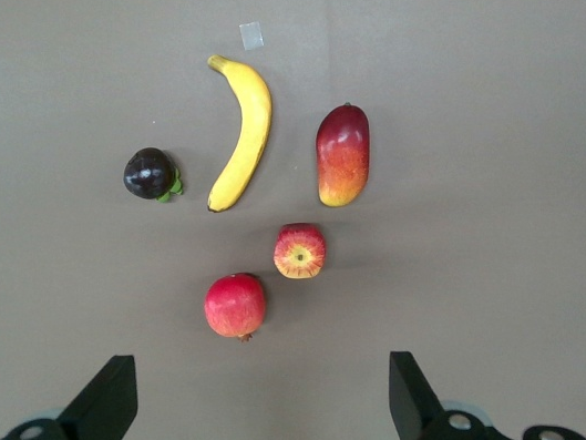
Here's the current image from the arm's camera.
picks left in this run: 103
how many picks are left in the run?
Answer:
There are 103 picks left.
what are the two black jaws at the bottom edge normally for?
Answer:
They're gripper fingers, used for grasping and holding objects.
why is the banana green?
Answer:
It isn't green, the banana is yellow.
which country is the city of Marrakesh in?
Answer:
Morocco
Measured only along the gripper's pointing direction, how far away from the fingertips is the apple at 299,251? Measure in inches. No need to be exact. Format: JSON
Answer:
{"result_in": 14}
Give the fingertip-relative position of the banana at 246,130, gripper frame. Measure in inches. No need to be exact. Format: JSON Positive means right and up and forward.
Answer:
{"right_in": -2, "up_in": 5, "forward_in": 14}
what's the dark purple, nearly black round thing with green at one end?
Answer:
It looks like a mangosteen.
